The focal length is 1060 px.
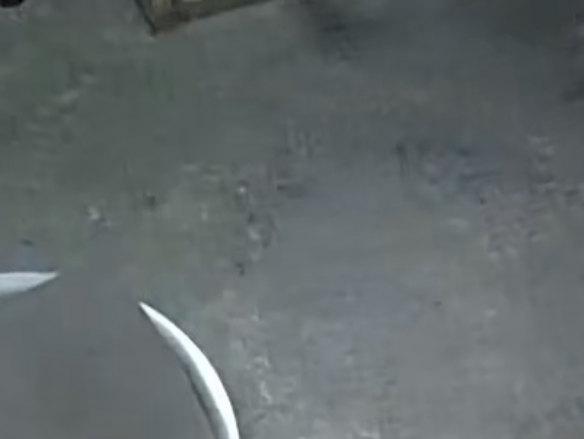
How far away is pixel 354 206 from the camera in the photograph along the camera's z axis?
154.7cm

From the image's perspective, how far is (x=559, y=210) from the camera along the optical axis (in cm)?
153.9

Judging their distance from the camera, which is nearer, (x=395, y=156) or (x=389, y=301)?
(x=389, y=301)

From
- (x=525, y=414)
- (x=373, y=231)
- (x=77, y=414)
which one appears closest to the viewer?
(x=77, y=414)

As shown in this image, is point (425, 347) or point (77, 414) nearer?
point (77, 414)

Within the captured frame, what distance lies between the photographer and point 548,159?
1.60m

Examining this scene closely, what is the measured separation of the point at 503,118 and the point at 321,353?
19.74 inches

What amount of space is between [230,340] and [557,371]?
417mm

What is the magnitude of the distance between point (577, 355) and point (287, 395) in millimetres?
373

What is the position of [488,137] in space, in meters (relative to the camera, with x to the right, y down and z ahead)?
(0.293, -0.122, 1.628)

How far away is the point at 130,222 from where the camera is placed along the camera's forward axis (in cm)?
150.7

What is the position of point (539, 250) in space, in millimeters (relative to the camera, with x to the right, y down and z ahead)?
(339, 42, 1499)

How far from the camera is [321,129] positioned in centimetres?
163.7

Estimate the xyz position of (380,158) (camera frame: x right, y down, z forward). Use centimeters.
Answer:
(13.0, -9.1, 159.7)

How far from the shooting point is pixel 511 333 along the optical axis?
1420 mm

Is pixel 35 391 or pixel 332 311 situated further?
pixel 332 311

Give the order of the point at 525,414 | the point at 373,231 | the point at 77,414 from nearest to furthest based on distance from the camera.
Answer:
the point at 77,414 < the point at 525,414 < the point at 373,231

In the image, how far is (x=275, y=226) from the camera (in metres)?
1.52

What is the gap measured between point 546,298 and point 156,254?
0.53m

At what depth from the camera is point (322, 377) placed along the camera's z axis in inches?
54.16

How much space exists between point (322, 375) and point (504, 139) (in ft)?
1.62

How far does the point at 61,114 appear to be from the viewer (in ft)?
5.46

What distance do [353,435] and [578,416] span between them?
27.8 cm
